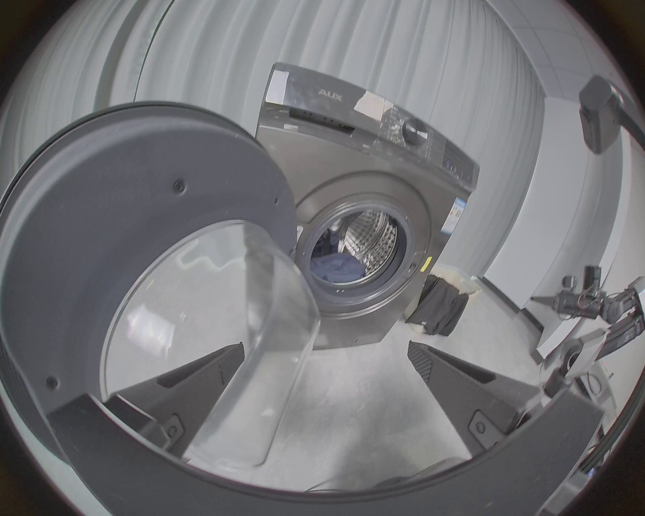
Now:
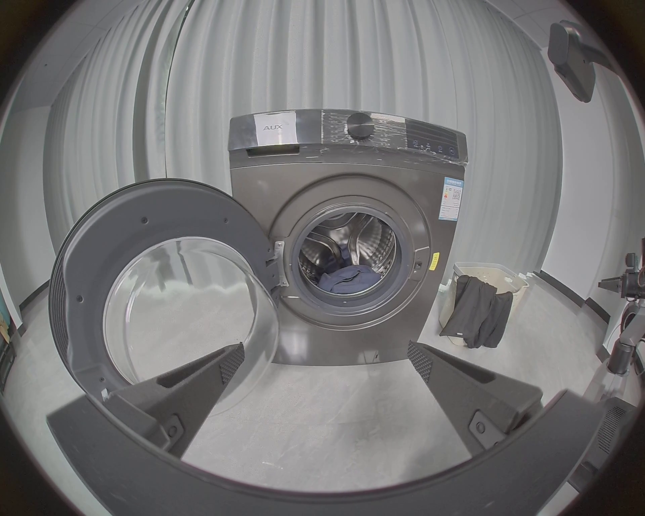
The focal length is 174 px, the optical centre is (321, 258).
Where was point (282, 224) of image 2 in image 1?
[307, 207]
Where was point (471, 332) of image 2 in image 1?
[432, 323]
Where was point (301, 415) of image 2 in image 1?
[292, 402]
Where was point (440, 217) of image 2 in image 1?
[442, 229]
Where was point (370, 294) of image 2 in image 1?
[361, 285]
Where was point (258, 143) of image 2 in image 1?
[308, 106]
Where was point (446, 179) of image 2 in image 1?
[456, 199]
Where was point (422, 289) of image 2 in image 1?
[409, 286]
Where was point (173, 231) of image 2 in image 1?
[221, 213]
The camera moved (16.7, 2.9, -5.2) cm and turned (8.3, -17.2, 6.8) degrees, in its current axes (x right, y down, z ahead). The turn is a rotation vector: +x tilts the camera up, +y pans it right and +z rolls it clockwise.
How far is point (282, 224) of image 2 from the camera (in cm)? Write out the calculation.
Same point in image 1: (307, 207)
Lens distortion: small
Corrected for the turn = (307, 207) rotated by (-8.3, 17.2, -6.8) degrees = (355, 232)
Parallax in x = 355 − 282 = 73 px
Pixels from centre = 355 − 321 = 34 px
Depth = (focal length × move right − pixels from centre × move ahead) / parallax = (174 × 16.7 − 34 × (-5.2)) / 73 = (2905.8 − (-176.8)) / 73 = 3082.6 / 73 = 42.2 cm
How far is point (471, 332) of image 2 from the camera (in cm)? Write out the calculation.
Same point in image 1: (432, 323)
Lens distortion: too large to triangulate
Depth by eye ≈ 55.5 cm
